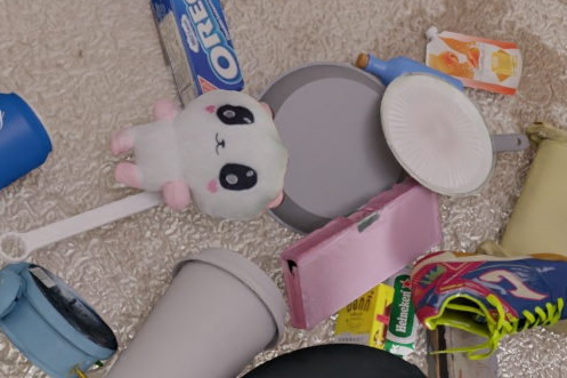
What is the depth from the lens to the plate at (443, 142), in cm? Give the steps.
Edge pixels: (436, 77), (437, 193)
True size across the view ≈ 13.1 cm
Size in pixels = √((437 − 436)² + (193 − 77)²) = 116 px
Focal length ≈ 1050 px
Depth = focal length × true size ÷ size in pixels = 1050 × 13.1 ÷ 116 = 118.6 cm
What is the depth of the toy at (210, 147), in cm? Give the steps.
Edge pixels: (112, 152), (288, 153)
True size across the view ≈ 18.1 cm
Size in pixels = √((288 − 112)² + (153 − 152)²) = 176 px
Depth = focal length × true size ÷ size in pixels = 1050 × 18.1 ÷ 176 = 108.0 cm
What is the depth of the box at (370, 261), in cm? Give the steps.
Edge pixels: (286, 297), (439, 200)
True size across the view ≈ 19.5 cm
Size in pixels = √((439 − 286)² + (297 − 200)²) = 181 px
Depth = focal length × true size ÷ size in pixels = 1050 × 19.5 ÷ 181 = 113.1 cm
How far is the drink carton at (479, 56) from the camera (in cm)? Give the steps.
Edge pixels: (426, 51), (521, 71)
True size across the view ≈ 12.1 cm
Size in pixels = √((521 − 426)² + (71 − 51)²) = 97 px
Depth = focal length × true size ÷ size in pixels = 1050 × 12.1 ÷ 97 = 131.0 cm
